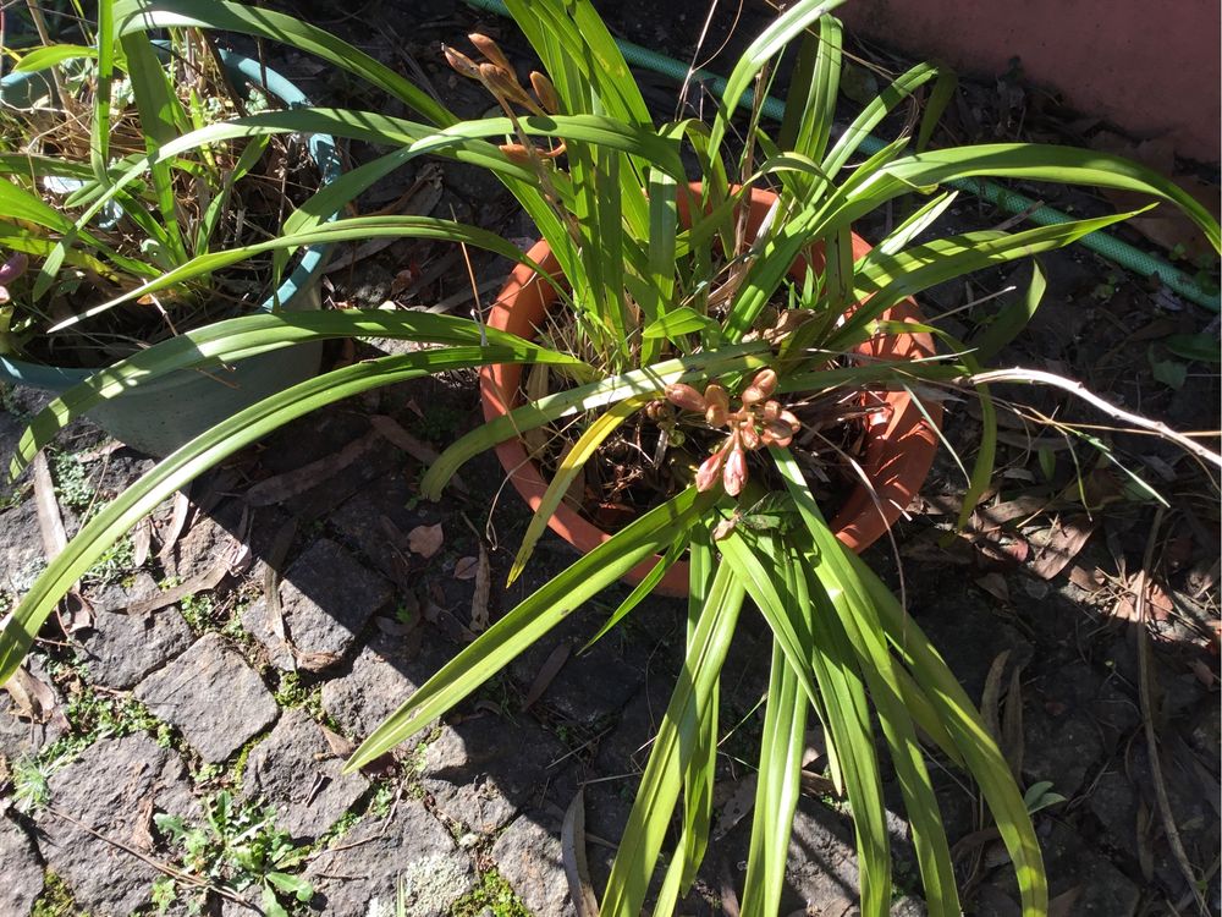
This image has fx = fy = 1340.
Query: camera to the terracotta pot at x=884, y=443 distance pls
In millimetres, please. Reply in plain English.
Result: The terracotta pot at x=884, y=443 sits about 941 millimeters away.
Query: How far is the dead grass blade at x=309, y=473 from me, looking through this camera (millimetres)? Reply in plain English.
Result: Somewhere near 1128 millimeters.
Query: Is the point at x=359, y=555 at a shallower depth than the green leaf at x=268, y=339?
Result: No
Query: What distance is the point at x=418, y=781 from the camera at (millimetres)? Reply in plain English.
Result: 1061 millimeters or so.
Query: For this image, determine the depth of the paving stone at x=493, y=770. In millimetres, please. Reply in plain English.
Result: Close to 1063 millimeters.
